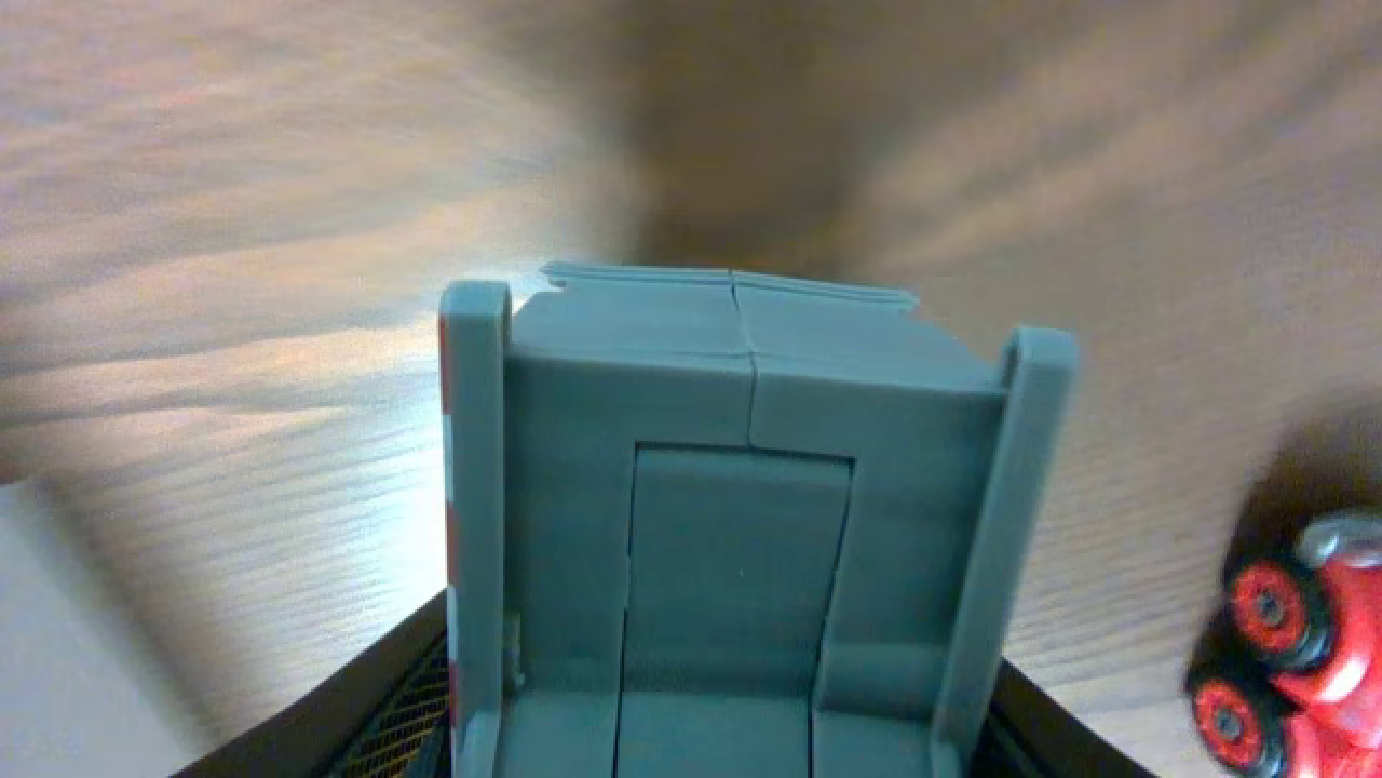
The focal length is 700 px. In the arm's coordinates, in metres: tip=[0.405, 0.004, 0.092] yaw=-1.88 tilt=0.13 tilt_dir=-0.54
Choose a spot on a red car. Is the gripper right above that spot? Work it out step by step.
Red car: pixel (1288, 690)
Where the gripper would land: (675, 403)
Error right in the picture ≈ 0.168 m
Error up in the picture ≈ -0.075 m
Picture right, in the arm's axes = (cos(yaw), sin(yaw)) = (cos(-1.88), sin(-1.88)) = (-0.304, -0.953)
Picture up, in the arm's axes = (-sin(yaw), cos(yaw)) = (0.953, -0.304)
Move = error right × picture right + error up × picture up = 0.168 × (-0.304, -0.953) + (-0.075) × (0.953, -0.304) = (-0.123, -0.137) m
New position = tip + move = (0.405, 0.004) + (-0.123, -0.137) = (0.282, -0.133) m
Length of the move = √((-0.123)² + (-0.137)²) = 0.184 m
Lined up (within 0.02 m)? 0.184 ≥ 0.02, so no
